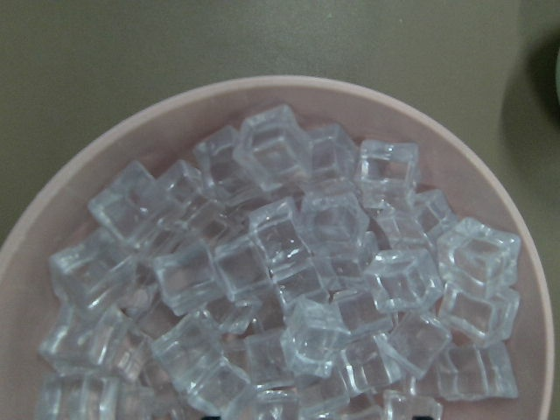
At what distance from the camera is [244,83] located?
12.8cm

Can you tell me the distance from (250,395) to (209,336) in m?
0.03

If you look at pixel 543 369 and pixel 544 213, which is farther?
pixel 544 213

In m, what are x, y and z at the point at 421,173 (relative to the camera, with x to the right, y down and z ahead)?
(0.059, -0.015, 0.170)

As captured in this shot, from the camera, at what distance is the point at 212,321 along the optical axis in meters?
0.18

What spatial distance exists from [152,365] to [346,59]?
196 mm

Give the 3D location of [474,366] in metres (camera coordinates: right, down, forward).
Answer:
(0.083, 0.067, 0.173)

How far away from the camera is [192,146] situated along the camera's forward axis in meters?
0.16

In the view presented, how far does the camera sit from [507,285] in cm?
16.2

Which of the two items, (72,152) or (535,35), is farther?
(535,35)

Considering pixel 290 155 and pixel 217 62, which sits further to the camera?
pixel 217 62

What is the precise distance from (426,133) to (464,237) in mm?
50

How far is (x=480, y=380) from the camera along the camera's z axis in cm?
17.2

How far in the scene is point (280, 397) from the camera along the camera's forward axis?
0.18 metres

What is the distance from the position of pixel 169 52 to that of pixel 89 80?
1.73 inches

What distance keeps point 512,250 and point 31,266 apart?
171 millimetres

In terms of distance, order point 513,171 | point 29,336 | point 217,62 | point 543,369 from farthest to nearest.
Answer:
point 513,171 → point 217,62 → point 543,369 → point 29,336

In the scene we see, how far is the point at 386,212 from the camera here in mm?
175

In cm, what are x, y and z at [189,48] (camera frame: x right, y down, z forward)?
(-5.0, -8.8, 22.2)

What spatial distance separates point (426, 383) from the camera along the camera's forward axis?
183 mm

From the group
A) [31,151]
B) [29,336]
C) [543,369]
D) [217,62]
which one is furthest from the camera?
[217,62]

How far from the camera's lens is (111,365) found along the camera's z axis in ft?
0.52

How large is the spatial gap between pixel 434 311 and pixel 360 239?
0.04 metres
